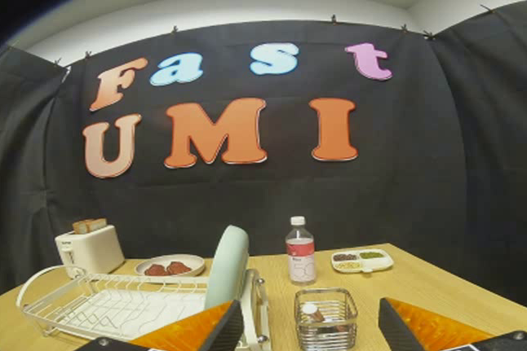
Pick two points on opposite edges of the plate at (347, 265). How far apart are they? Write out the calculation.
Actual size ≈ 16.5 cm
Edge pixels: (331, 260), (392, 260)
Size in the image = 392 - 331 = 61 px
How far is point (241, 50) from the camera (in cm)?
77.5
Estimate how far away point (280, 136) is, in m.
0.831
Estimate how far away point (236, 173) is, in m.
0.835
